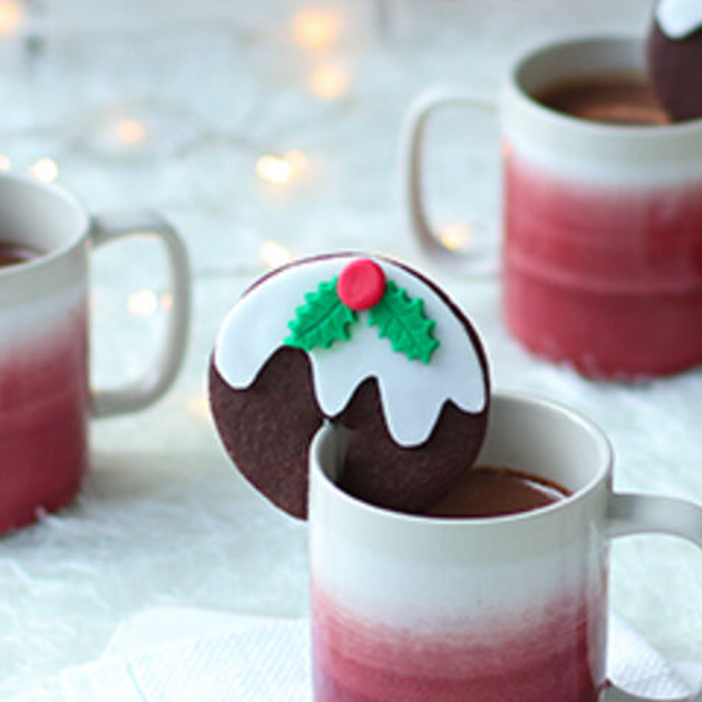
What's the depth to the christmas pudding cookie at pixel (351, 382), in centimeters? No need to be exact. approximately 91 centimeters
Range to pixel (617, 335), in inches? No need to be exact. approximately 47 inches
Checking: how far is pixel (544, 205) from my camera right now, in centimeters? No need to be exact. approximately 117 centimeters
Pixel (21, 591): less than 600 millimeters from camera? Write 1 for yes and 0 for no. 0
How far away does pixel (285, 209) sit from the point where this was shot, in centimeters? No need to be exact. approximately 133 centimeters
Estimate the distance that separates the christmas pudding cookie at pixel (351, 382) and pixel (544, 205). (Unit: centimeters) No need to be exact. approximately 27 centimeters
